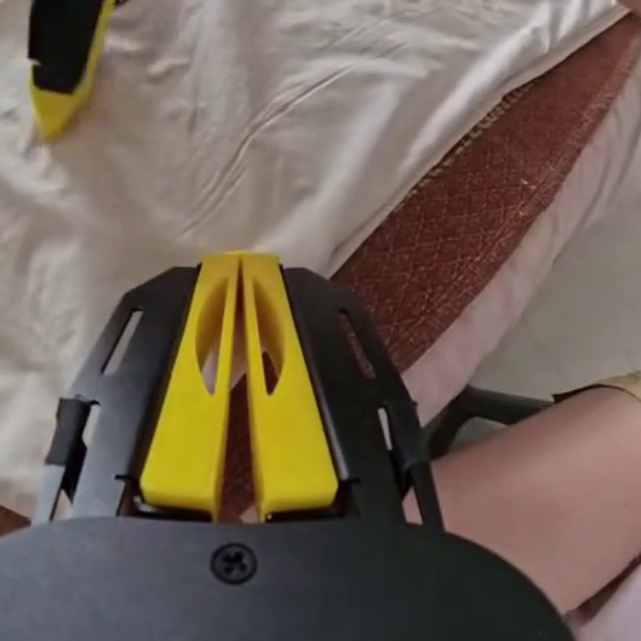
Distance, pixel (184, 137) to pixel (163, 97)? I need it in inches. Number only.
1.5
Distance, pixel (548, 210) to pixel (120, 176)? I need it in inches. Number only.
12.6
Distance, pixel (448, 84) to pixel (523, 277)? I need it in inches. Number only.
6.3
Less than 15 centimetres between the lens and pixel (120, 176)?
No.
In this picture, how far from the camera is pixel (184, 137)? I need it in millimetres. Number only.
225
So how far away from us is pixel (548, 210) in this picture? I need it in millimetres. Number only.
300
